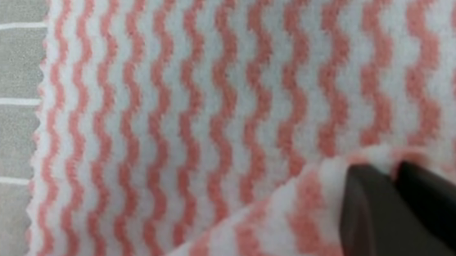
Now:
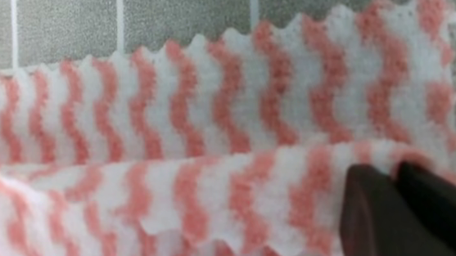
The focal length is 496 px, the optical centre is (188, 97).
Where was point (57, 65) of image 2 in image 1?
out of view
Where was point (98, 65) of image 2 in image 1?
out of view
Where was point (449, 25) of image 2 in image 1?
out of view
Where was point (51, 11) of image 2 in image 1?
out of view
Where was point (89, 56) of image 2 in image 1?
out of view
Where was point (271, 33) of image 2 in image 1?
out of view
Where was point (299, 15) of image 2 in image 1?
out of view
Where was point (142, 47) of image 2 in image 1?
out of view
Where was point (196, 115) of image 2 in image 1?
out of view
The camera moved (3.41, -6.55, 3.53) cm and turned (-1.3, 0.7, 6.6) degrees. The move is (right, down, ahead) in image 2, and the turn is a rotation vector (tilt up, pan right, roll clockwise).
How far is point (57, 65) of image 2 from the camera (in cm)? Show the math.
Same point in image 1: out of view, so can't triangulate
Depth ≈ 17.8 cm
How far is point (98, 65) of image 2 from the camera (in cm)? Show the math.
Same point in image 1: out of view, so can't triangulate
Depth ≈ 17.0 cm
